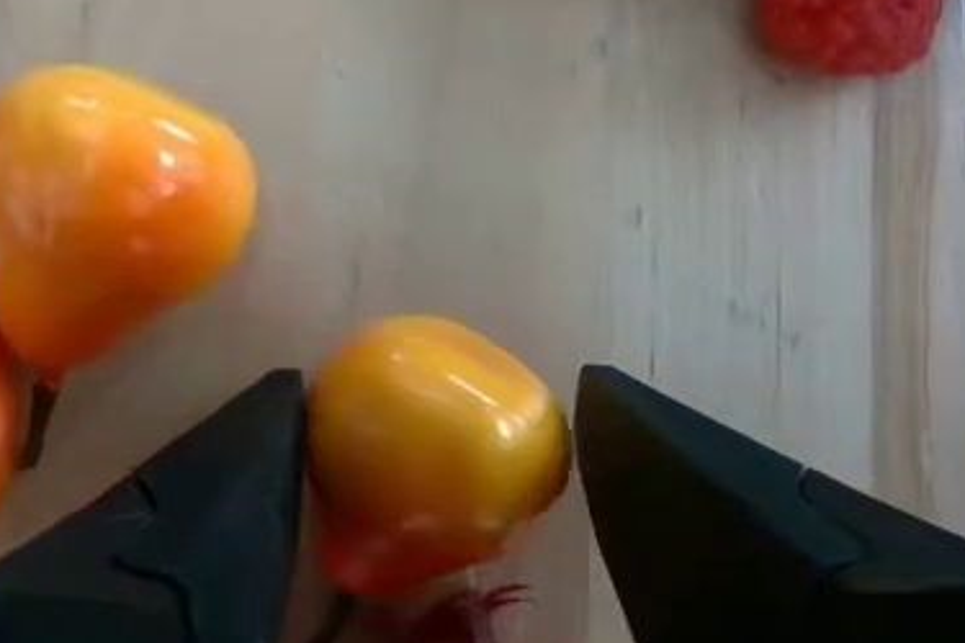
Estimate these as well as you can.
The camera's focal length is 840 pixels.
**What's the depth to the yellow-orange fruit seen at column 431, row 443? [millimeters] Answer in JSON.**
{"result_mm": 92}

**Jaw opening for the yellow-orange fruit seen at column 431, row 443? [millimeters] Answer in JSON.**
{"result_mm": 30}

